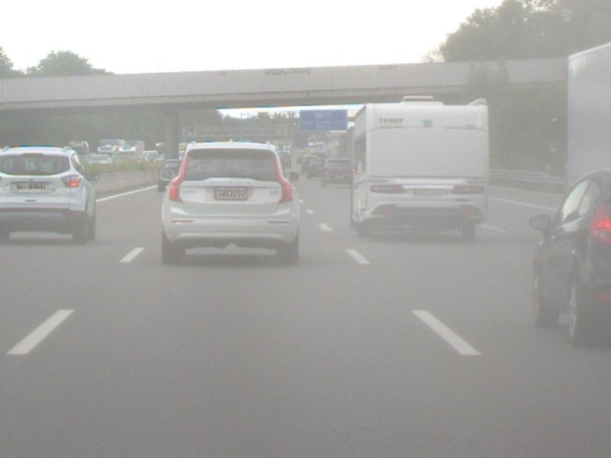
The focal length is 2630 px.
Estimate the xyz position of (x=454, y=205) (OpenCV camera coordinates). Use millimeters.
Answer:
(2667, -410, 46930)

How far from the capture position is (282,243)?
3531 cm

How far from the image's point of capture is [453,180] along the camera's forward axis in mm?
46910

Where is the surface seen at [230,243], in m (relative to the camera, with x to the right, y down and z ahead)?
(-1.00, 0.19, 35.16)

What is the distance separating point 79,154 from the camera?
43688 mm

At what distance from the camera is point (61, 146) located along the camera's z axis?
144 feet

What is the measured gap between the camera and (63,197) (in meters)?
43.3

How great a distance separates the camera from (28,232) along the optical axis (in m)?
43.5

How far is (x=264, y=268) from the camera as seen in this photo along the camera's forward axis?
35251 millimetres

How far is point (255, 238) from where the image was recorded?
3509 cm

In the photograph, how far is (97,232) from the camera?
43650 mm
